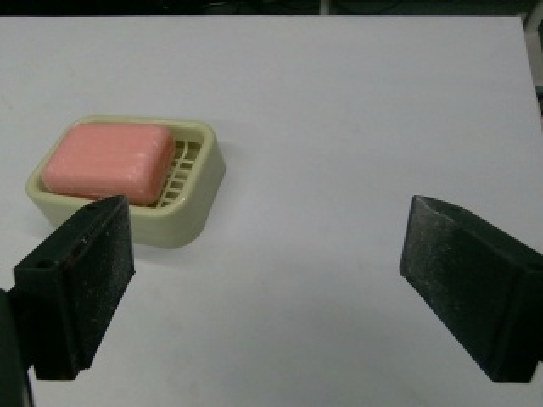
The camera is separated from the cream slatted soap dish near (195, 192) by 0.224 m.
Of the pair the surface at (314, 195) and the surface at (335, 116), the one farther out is the surface at (335, 116).
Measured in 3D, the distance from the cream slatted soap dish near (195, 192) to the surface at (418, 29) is 0.273 m.
